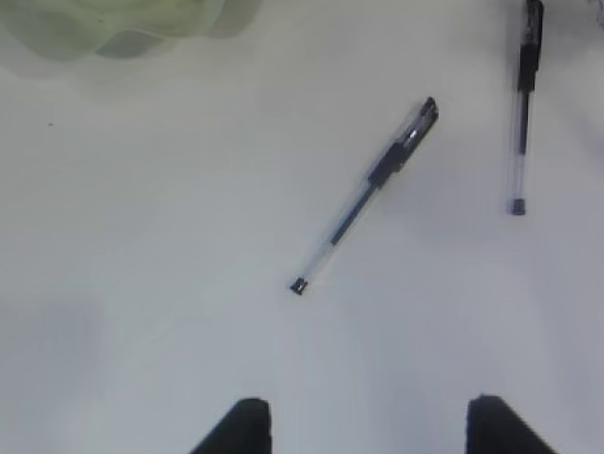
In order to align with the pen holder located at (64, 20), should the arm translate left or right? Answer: left
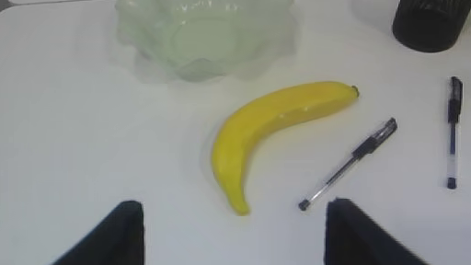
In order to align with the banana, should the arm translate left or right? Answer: right
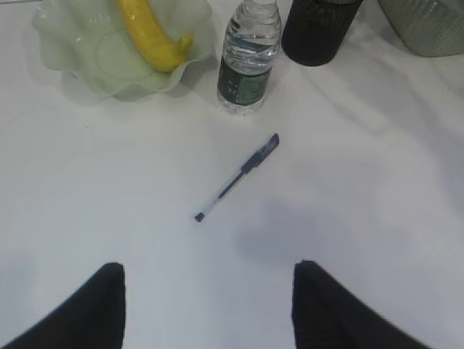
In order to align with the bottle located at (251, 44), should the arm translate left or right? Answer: right
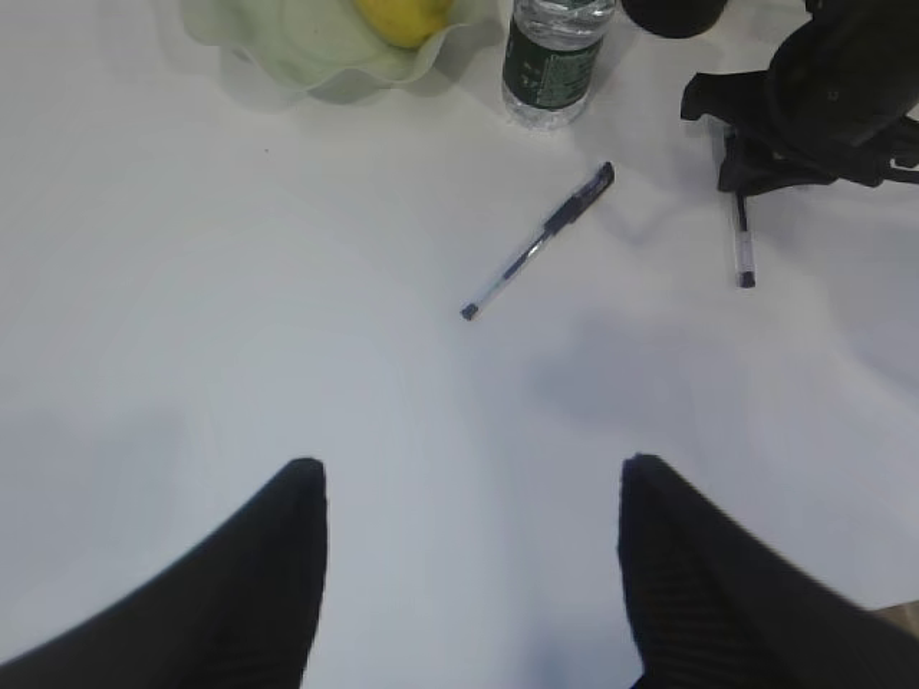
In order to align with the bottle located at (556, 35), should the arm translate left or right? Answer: right
